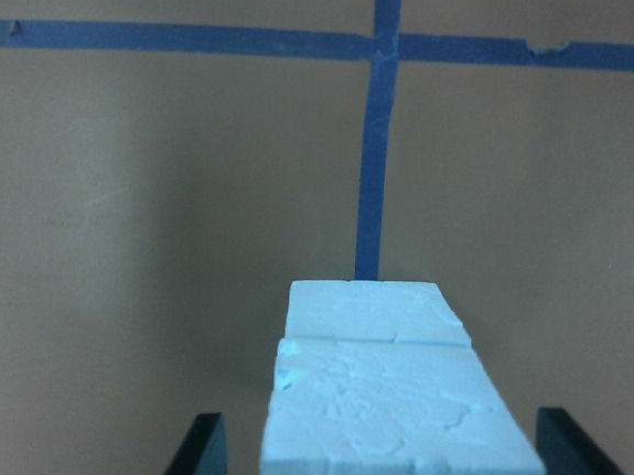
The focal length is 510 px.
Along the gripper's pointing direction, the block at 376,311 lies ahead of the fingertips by 25 millimetres.
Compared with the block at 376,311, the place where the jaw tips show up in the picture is lower.
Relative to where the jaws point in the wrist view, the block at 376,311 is 29 millimetres up.
